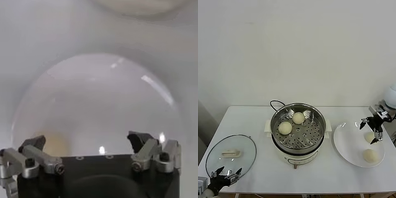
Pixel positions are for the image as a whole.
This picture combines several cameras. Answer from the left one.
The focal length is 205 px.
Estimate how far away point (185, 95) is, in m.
0.409
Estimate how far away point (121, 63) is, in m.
0.389
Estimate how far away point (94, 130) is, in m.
0.390
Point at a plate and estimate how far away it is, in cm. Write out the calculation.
Location: (94, 90)
Opposite edges: (18, 107), (173, 100)
Span in the image = √((173 − 18)² + (107 − 100)²) = 155 px
Actual span ≈ 29.7 cm
Distance from the camera = focal length × actual span / span in the image = 205 × 29.7 / 155 = 39.3 cm
